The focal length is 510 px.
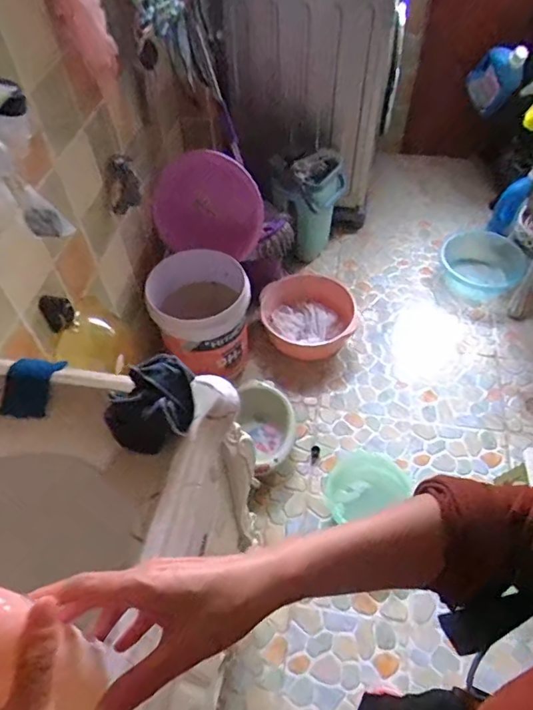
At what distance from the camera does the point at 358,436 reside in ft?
5.27

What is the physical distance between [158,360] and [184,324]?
0.79 metres

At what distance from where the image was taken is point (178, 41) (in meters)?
1.21

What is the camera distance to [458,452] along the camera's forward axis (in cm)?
155.1

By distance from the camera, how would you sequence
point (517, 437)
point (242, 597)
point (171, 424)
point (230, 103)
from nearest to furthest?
point (242, 597)
point (171, 424)
point (517, 437)
point (230, 103)

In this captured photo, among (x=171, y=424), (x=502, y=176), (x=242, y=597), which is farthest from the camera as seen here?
(x=502, y=176)

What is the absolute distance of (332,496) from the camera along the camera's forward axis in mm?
1467

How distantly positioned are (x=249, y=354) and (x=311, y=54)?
3.029 ft

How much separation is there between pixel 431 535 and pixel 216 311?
5.125 ft

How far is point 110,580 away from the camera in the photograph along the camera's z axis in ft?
1.04

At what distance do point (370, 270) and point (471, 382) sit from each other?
60.6cm

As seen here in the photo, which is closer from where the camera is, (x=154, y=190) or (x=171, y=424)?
(x=171, y=424)

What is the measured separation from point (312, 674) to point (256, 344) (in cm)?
91.8

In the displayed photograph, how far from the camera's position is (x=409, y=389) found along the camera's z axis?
1.73 m

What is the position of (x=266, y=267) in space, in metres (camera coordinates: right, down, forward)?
(0.001, -0.315, 1.817)

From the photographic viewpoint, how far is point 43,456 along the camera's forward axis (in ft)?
2.35

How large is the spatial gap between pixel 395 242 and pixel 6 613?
2.19 meters

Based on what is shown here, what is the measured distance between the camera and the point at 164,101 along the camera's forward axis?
1.39 meters

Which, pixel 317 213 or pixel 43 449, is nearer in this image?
pixel 43 449

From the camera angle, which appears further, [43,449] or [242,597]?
[43,449]

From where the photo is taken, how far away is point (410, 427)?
1.61 meters

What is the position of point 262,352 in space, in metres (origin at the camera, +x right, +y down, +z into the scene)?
(-0.012, -0.010, 1.655)

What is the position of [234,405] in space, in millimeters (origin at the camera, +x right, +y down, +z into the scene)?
(-46, 72, 719)
